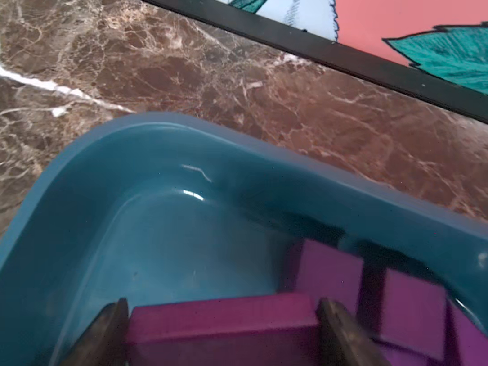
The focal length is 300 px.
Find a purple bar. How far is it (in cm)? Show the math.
Location: (219, 352)
Opposite edges: (129, 362), (318, 345)
Apparent size = √((318 - 129)² + (362 - 345)²) = 190 px
Physical size ≈ 5.4 cm
Depth = focal length · physical size / apparent size = 300 · 5.4 / 190 = 8.5 cm
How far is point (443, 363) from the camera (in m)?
0.139
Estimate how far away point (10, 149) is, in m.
0.186
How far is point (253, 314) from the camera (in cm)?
8.7
